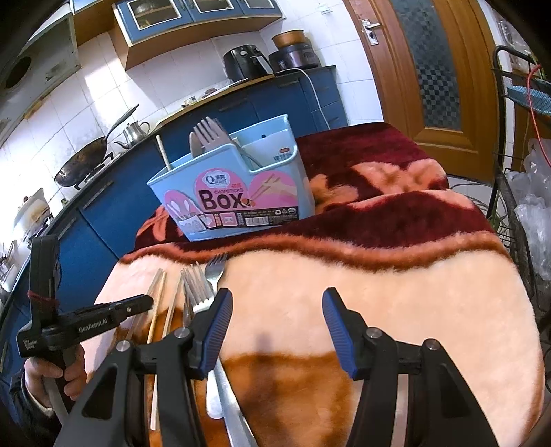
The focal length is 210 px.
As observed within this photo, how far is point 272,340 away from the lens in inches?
5.50

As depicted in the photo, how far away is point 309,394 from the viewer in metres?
0.101

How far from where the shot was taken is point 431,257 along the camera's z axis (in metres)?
0.134

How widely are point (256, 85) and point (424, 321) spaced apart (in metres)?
1.053

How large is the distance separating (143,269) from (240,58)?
1.216m

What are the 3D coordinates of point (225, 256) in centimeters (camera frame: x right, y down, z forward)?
(-5.6, 2.0, 22.6)

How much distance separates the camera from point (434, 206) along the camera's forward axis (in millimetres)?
164

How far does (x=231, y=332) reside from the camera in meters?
0.156

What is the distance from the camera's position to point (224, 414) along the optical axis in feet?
0.340

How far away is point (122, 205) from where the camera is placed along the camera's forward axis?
608mm

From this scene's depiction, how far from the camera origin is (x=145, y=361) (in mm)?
61

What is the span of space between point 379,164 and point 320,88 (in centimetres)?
117.2

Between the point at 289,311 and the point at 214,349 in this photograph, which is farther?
the point at 289,311

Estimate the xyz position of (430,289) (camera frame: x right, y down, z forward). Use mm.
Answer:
(110, 36, 117)

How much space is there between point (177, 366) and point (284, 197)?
0.616 ft

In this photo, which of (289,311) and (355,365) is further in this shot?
(289,311)

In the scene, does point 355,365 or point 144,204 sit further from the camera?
point 144,204
